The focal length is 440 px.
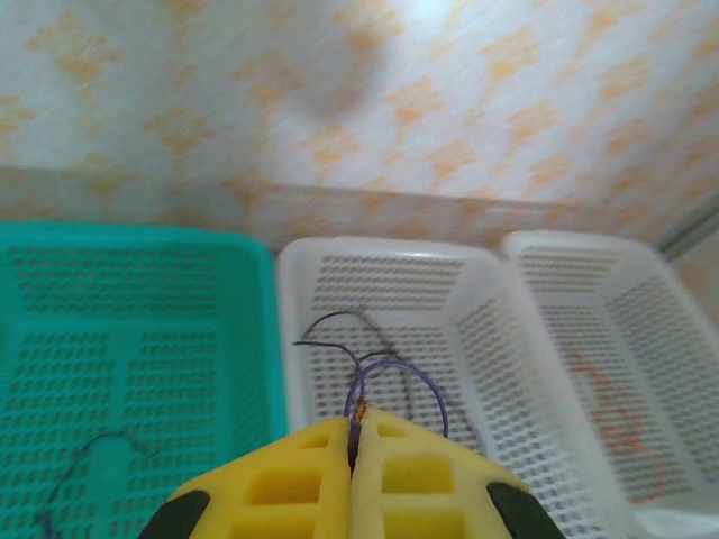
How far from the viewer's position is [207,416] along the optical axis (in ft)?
1.341

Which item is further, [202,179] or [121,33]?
[202,179]

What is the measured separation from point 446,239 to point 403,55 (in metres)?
0.292

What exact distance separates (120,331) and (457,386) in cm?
36.3

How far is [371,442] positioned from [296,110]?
1.253 feet

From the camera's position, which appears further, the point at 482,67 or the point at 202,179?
the point at 202,179

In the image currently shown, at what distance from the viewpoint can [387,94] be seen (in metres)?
0.414

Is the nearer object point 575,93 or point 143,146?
point 143,146

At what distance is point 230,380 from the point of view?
1.408 ft

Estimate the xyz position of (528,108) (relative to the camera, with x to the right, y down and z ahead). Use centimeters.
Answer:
(18.4, -17.1, 46.2)

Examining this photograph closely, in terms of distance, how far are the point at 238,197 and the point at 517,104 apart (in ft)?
1.015

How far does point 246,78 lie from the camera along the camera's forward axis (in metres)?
0.372

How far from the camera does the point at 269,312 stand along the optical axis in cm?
37.6

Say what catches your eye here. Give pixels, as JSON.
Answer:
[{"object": "thin purple cable", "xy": [388, 362]}, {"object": "dark cable", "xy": [103, 437]}]

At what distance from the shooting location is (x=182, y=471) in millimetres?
377

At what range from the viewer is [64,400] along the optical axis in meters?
0.382

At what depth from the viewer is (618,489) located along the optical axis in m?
0.376

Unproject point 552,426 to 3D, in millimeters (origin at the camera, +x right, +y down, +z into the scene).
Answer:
(187, 147, 414)
